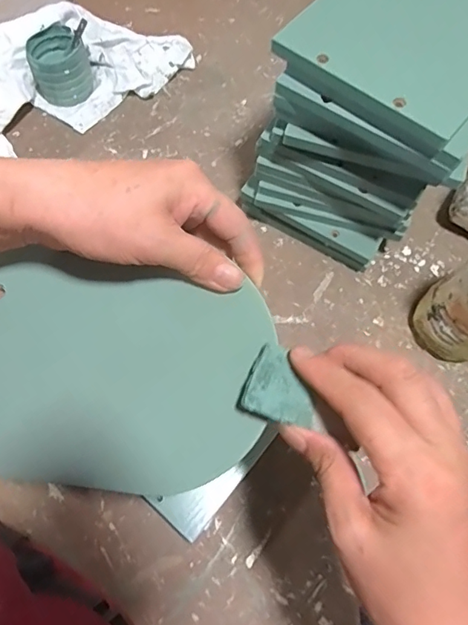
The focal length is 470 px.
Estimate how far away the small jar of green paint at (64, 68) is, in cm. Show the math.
Edge pixels: (55, 23), (67, 107)
Actual size ≈ 10.1 cm
Size in pixels = sqrt((67 - 55)^2 + (107 - 23)^2) = 85 px
Distance = focal length * actual size / size in pixels = 470 * 10.1 / 85 = 55.8 cm
